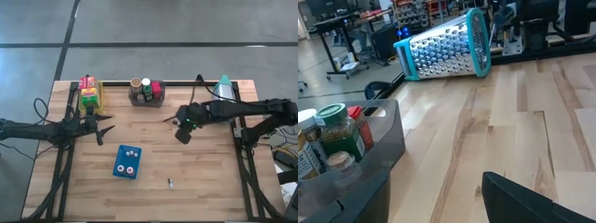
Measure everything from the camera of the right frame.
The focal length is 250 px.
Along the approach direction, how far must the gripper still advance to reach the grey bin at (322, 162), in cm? 21.2 cm
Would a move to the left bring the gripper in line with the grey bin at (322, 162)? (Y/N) Y
